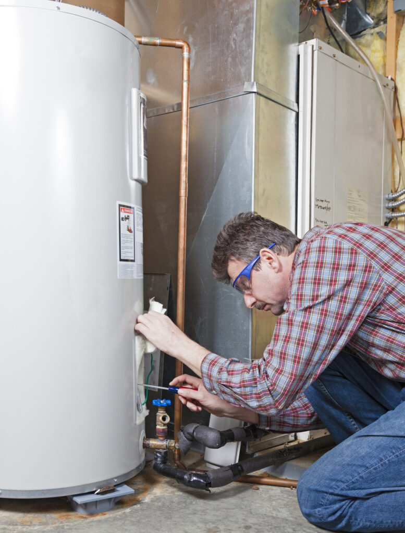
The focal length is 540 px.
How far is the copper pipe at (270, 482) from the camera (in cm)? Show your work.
Opposite edges: (240, 477), (297, 484)
Actual size ≈ 19.2 cm
Apparent size = √((297 - 240)² + (484 - 477)²) = 57 px
Depth = focal length · actual size / apparent size = 540 · 19.2 / 57 = 181.9 cm
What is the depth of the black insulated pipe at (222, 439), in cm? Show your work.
Opposite edges: (179, 448), (267, 432)
Actual size ≈ 28.8 cm
Apparent size = √((267 - 179)² + (448 - 432)²) = 89 px
Depth = focal length · actual size / apparent size = 540 · 28.8 / 89 = 174.7 cm
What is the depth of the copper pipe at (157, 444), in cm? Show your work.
Opposite edges: (143, 443), (175, 445)
Actual size ≈ 10.6 cm
Apparent size = √((175 - 143)² + (445 - 443)²) = 32 px
Depth = focal length · actual size / apparent size = 540 · 10.6 / 32 = 178.9 cm
